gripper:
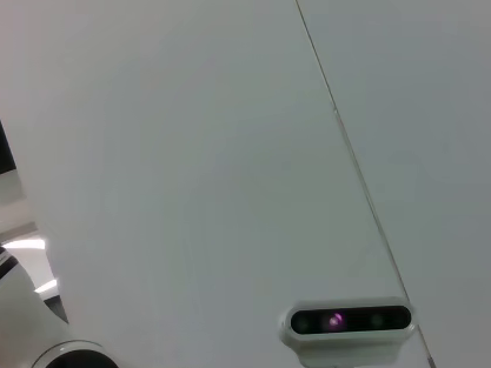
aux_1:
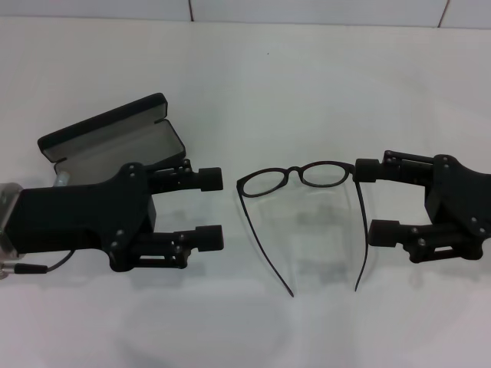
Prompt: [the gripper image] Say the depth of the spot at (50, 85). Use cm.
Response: Looks like 93.0 cm.

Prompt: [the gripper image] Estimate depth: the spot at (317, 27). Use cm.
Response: It's roughly 88.0 cm from the lens.

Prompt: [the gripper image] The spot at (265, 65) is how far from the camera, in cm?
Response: 88.7 cm.

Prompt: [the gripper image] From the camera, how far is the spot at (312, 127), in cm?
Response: The depth is 87.2 cm.

